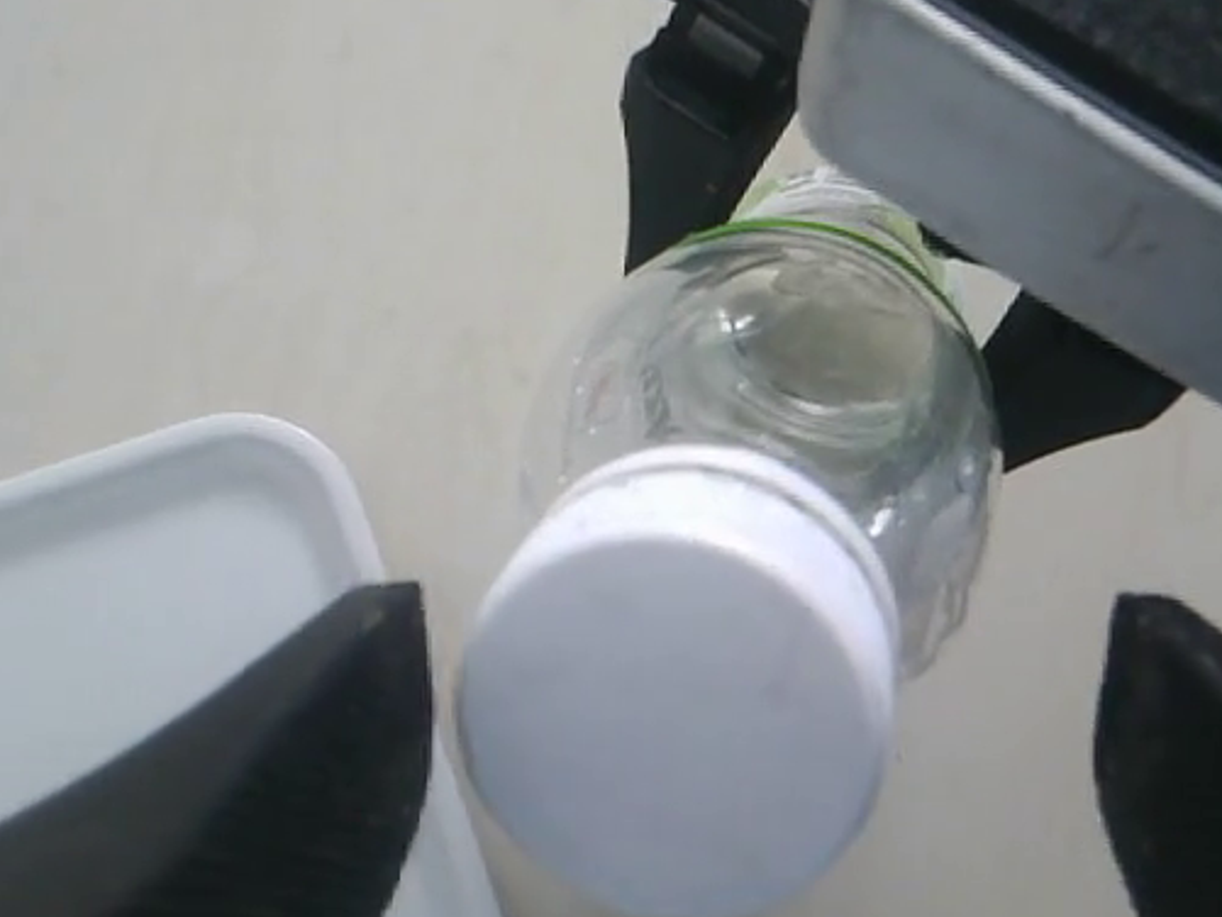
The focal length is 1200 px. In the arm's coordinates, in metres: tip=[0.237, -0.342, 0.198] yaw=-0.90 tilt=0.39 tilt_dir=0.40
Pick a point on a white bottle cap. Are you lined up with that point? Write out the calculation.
White bottle cap: at (679, 710)
Going straight down, the gripper lands at: (782, 678)
Gap right in the image ≈ -0.011 m
Gap up in the image ≈ 0.002 m
Image right, in the arm's axes = (cos(yaw), sin(yaw)) = (cos(-0.90), sin(-0.90)) = (0.622, -0.783)
Image up, in the arm's axes = (-sin(yaw), cos(yaw)) = (0.783, 0.622)
Move = gap right × image right + gap up × image up = -0.011 × (0.622, -0.783) + 0.002 × (0.783, 0.622) = (-0.005, 0.010) m
Goal = tip + move = (0.237, -0.342) + (-0.005, 0.010) = (0.232, -0.332) m
Length of the move = √((-0.005)² + 0.010²) = 0.011 m
Lined up (within 0.02 m)? 0.011 < 0.02, so yes
